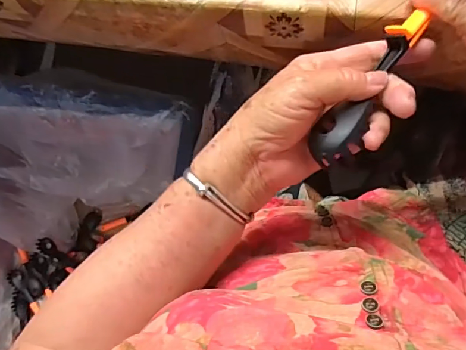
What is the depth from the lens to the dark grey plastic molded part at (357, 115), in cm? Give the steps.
Edges: (408, 41), (312, 157)
Actual size across the line of sight ≈ 10.3 cm
Size in the image = √((408 - 312)² + (157 - 41)²) = 151 px
Focal length ≈ 400 px
Depth = focal length · actual size / size in the image = 400 · 10.3 / 151 = 27.3 cm
